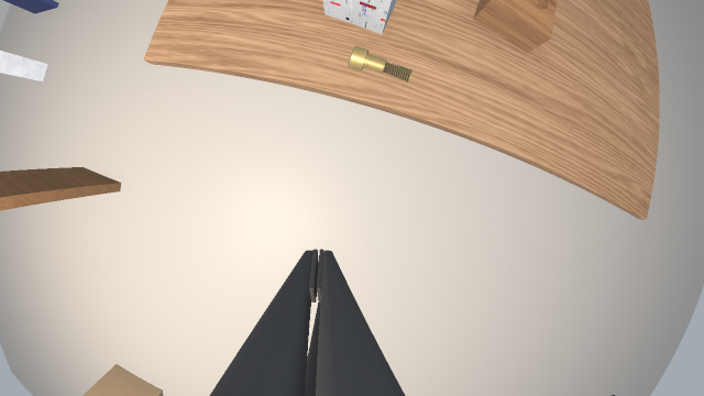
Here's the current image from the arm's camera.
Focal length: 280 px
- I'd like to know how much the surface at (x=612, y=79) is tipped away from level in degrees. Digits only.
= 0
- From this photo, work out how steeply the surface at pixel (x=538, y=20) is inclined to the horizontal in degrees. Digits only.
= 1
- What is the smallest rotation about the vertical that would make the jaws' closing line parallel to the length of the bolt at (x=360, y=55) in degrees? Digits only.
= 18
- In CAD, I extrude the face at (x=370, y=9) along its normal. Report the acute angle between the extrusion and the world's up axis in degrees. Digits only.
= 90
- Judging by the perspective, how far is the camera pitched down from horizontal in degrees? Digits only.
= 84
